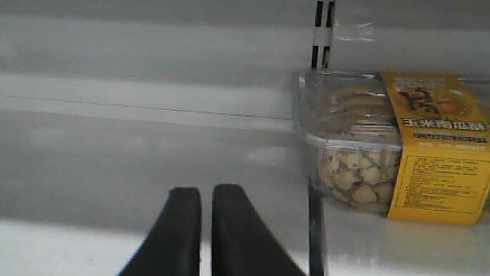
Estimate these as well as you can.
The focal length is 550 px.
Question: Compute the depth of the yellow label at (451, 148) in camera coordinates. Use inches. Digits only.
Answer: 17

Question: Is the yellow label at (451, 148) on the gripper's right or left side?
Answer: right

